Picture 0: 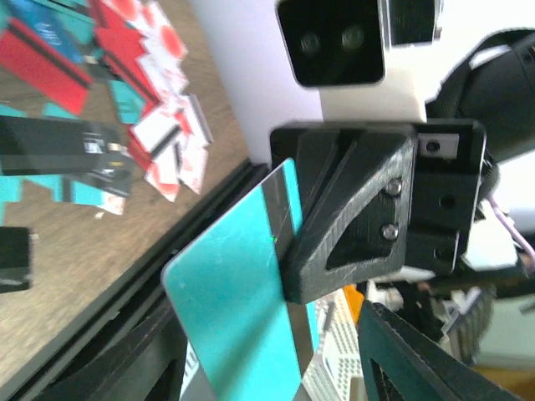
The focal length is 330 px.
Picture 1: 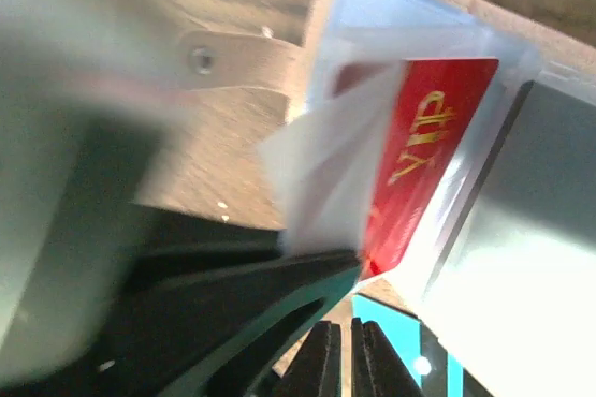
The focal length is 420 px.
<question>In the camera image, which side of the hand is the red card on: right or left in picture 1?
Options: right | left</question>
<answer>right</answer>
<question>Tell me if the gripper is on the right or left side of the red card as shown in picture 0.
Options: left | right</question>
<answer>right</answer>
